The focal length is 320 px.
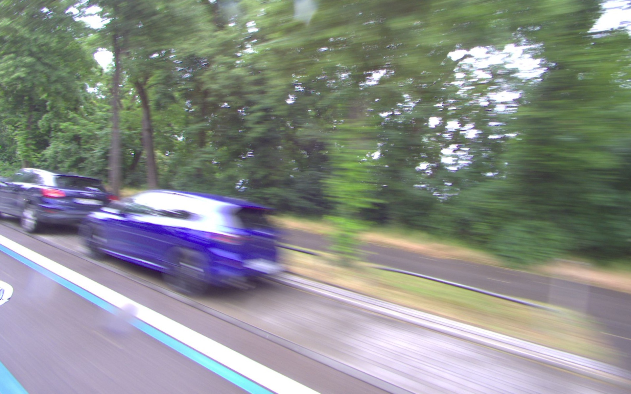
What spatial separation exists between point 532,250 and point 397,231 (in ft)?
14.8

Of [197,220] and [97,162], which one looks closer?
[197,220]

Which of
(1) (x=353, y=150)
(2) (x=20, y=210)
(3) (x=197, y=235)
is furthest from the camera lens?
(2) (x=20, y=210)

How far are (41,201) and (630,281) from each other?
14.5 metres

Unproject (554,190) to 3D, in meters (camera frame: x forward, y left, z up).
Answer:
(9.34, -6.86, 0.43)

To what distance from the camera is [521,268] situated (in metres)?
9.38

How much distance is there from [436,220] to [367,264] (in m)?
6.23

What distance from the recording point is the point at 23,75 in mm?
15448

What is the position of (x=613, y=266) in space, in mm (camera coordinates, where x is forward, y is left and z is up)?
(10272, -9390, -1856)

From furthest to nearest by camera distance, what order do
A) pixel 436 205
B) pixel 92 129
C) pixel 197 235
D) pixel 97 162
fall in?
pixel 92 129 > pixel 97 162 > pixel 436 205 > pixel 197 235

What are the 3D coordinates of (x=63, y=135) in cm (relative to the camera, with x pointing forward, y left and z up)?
(2484, 1940, 520)

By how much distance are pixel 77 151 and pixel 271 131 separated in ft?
69.8

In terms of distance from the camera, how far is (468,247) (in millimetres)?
11350

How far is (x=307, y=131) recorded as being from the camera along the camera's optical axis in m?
12.9

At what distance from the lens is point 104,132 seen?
81.9 ft

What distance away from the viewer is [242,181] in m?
15.4

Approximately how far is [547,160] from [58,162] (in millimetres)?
33185

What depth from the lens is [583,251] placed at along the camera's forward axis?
1124 cm

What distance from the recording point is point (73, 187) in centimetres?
793

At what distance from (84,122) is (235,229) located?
3070 centimetres

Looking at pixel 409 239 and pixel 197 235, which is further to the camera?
pixel 409 239

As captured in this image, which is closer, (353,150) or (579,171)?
(353,150)

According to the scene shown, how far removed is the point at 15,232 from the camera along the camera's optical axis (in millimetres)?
7561
